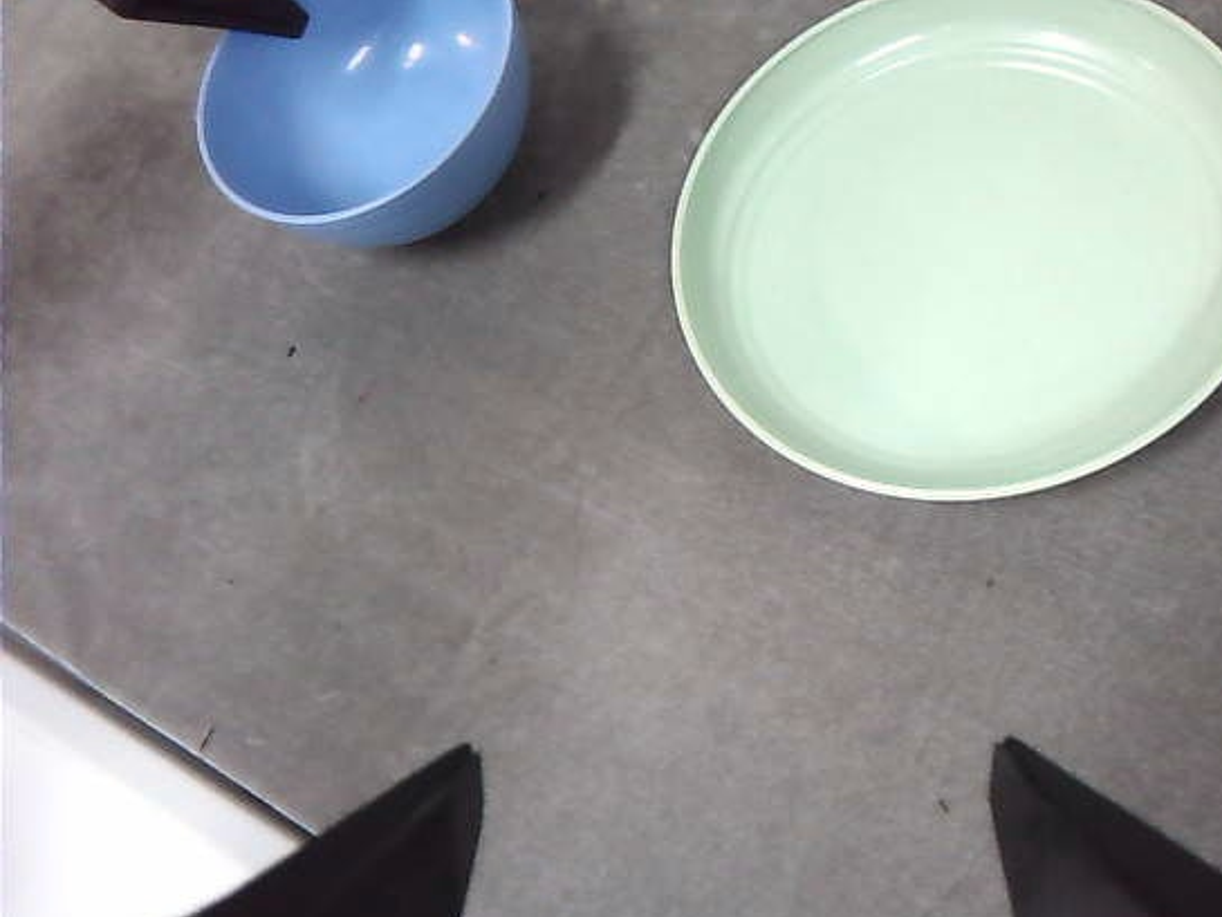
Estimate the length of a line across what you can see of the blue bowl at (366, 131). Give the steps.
Real size ≈ 12.6 cm
Edges: (198, 122), (523, 122)
Size in pixels = 523 - 198 = 325 px
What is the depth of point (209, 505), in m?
0.408
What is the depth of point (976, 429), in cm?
34.1
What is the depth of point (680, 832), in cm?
32.6
